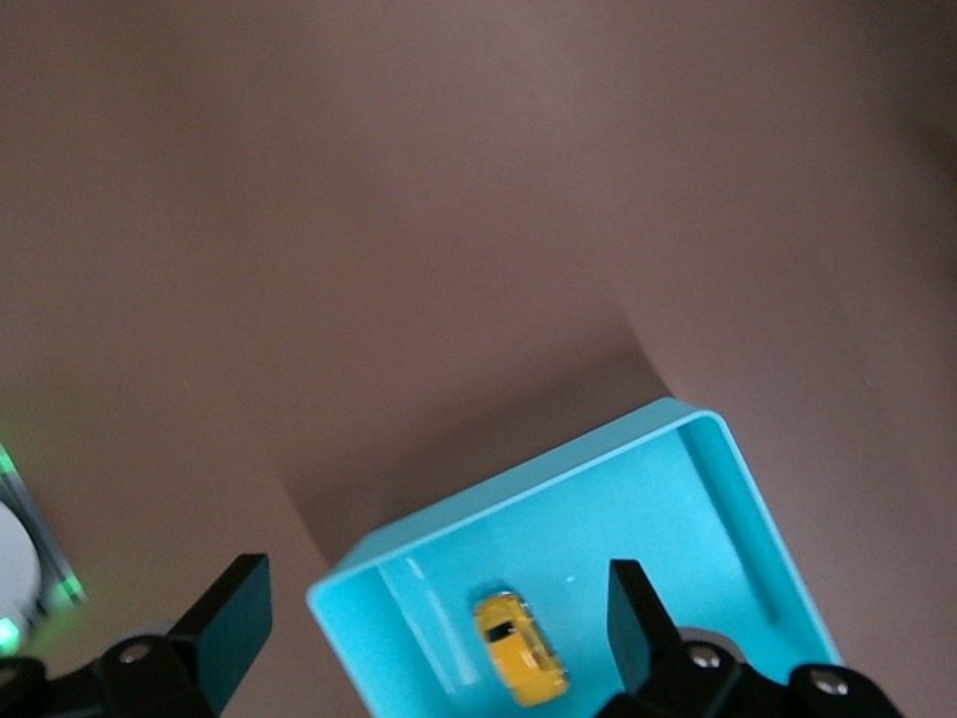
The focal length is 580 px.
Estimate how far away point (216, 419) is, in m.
0.515
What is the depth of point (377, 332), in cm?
49.1
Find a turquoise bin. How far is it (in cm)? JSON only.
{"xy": [509, 488], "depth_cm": 41.9}
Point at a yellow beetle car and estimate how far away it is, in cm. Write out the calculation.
Location: (521, 646)
Edges: (494, 664), (541, 635)
Apparent size = √((541 - 494)² + (664 - 635)²) = 55 px
Physical size ≈ 4.6 cm
Distance from the camera = focal length · physical size / apparent size = 580 · 4.6 / 55 = 48.5 cm
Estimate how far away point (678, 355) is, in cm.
47.1
